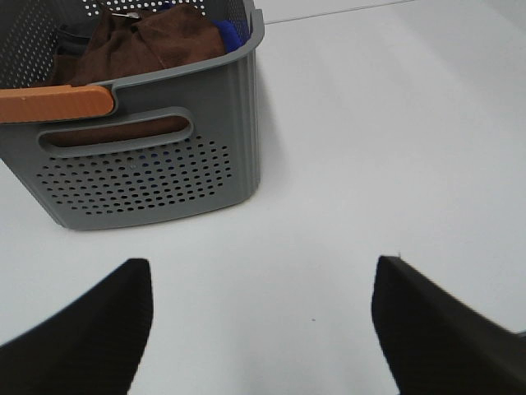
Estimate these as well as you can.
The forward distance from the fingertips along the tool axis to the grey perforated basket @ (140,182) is 25.2 cm.
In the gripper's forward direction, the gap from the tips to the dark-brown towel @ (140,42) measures 38.4 cm.
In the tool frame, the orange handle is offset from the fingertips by 14.2 cm left, 2.0 cm up and 18.6 cm forward.
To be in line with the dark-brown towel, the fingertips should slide 13.0 cm left.
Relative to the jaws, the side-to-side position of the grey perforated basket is 10.8 cm left.
